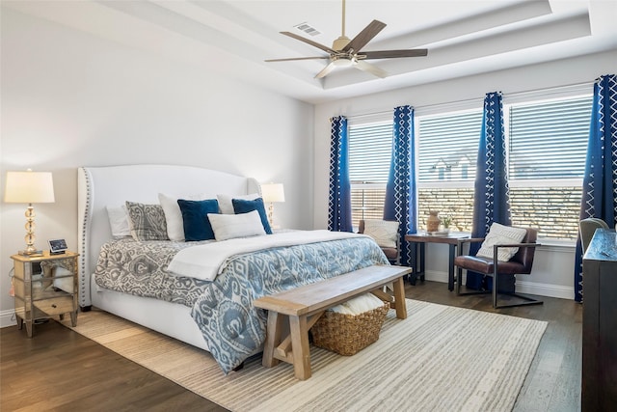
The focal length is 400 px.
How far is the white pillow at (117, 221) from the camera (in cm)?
378.3
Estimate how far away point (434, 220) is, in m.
5.113
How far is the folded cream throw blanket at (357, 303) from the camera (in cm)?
283.9
